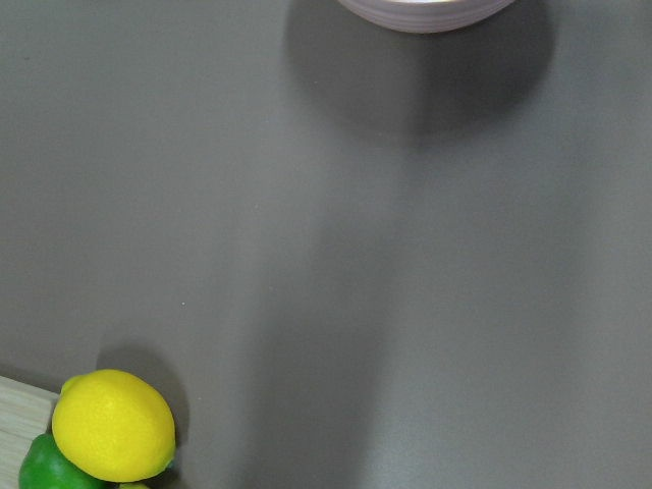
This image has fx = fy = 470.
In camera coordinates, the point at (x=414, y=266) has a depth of 34.5 centimetres.
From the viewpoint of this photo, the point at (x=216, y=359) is 36.1 centimetres away.
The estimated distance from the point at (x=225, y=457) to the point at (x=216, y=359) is 7.3 centimetres.
